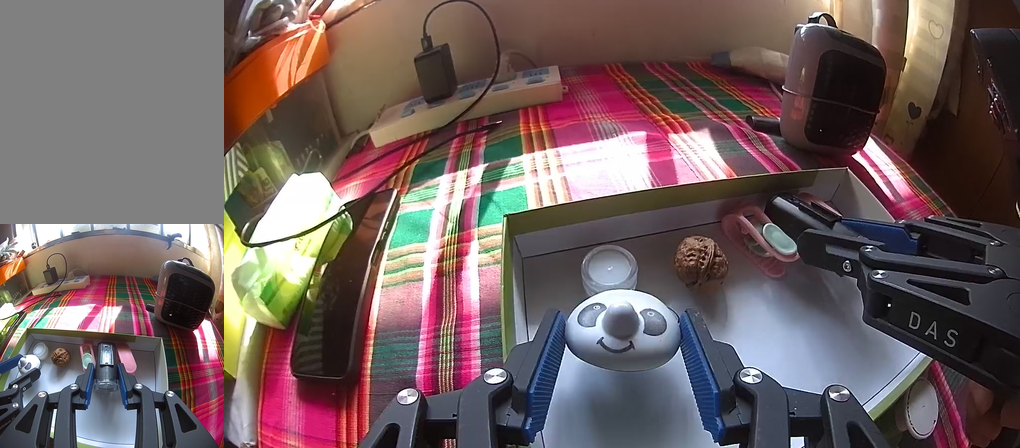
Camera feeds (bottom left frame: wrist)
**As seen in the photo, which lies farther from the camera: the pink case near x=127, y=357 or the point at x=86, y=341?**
point at x=86, y=341

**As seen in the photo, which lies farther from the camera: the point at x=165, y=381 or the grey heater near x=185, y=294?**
grey heater near x=185, y=294

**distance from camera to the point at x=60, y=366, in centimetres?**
13.6

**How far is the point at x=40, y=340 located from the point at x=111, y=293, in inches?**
8.9

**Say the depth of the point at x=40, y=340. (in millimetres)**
179

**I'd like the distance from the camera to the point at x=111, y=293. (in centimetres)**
29.5

